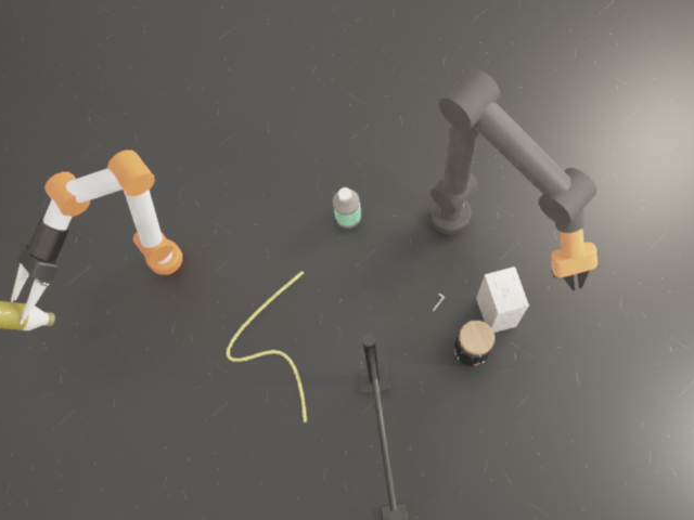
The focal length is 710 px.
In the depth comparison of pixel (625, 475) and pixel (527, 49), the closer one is pixel (625, 475).
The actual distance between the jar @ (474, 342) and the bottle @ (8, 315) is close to 0.98 meters.
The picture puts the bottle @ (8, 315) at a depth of 1.48 meters.
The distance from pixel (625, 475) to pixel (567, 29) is 1.17 meters.
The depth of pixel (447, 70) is 1.89 meters.
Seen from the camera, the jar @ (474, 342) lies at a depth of 1.51 meters.
